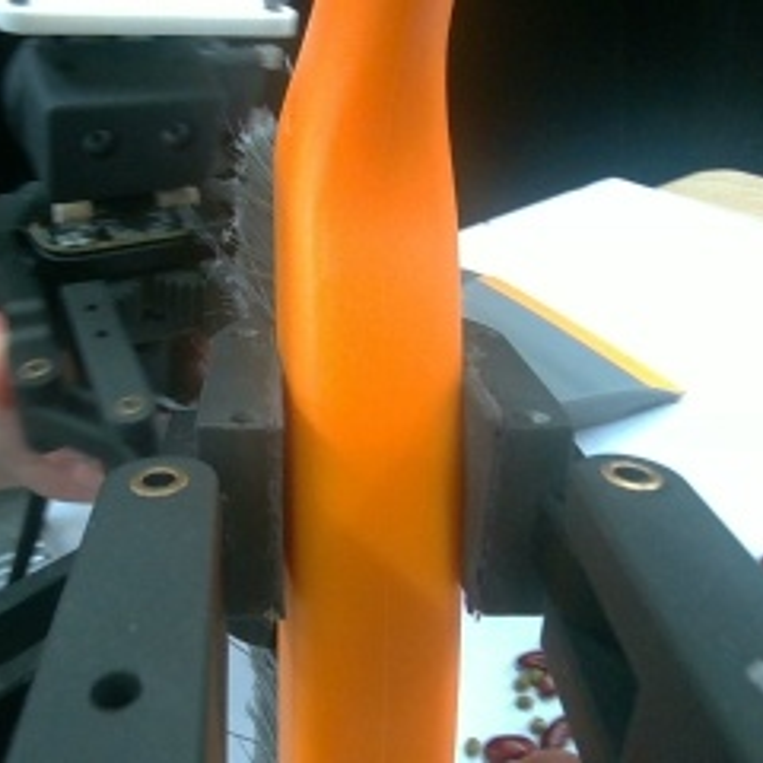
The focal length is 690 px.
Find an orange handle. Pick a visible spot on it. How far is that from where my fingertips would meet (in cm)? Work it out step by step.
Where the fingertips would meet: pixel (358, 421), depth ≈ 11.2 cm
Orange handle: pixel (367, 268), depth ≈ 8.0 cm
Forward = object depth - fingertip depth = 8.0 - 11.2 = -3.2 cm
Right of the fingertips ≈ -0.2 cm
Down from the fingertips ≈ -2.0 cm
Total distance = sqrt(forward^2 + right^2 + down^2) = sqrt((-3.2)^2 + (-0.2)^2 + (-2.0)^2) = 3.8 cm
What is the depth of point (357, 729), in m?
0.085
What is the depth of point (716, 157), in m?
1.304
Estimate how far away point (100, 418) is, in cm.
14.7
